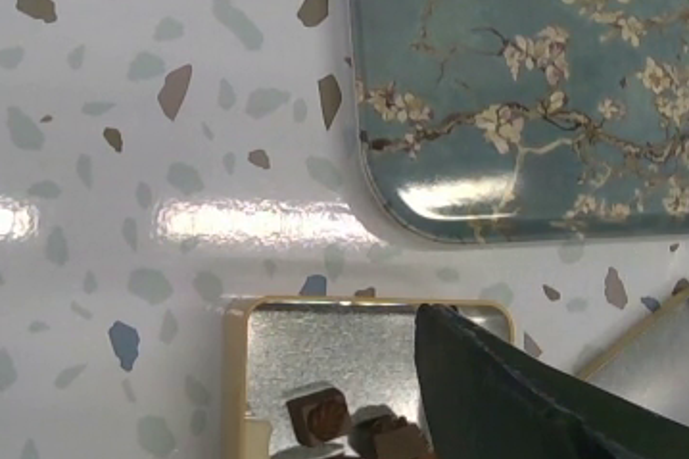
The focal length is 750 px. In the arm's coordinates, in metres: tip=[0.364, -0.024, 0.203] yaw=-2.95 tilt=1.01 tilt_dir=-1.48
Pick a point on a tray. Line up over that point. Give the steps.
Tray: pixel (593, 24)
Spot straight below the gripper: (148, 317)
Gap right in the image ≈ 0.223 m
Gap up in the image ≈ 0.148 m
Image right, in the arm's axes = (cos(yaw), sin(yaw)) = (cos(-2.95), sin(-2.95)) = (-0.982, -0.190)
Image up, in the arm's axes = (-sin(yaw), cos(yaw)) = (0.190, -0.982)
Move = gap right × image right + gap up × image up = 0.223 × (-0.982, -0.190) + 0.148 × (0.190, -0.982) = (-0.191, -0.188) m
New position = tip + move = (0.364, -0.024) + (-0.191, -0.188) = (0.173, -0.212) m
Length of the move = √((-0.191)² + (-0.188)²) = 0.268 m
Lined up to begin with (within 0.02 m)? 0.268 ≥ 0.02, so no
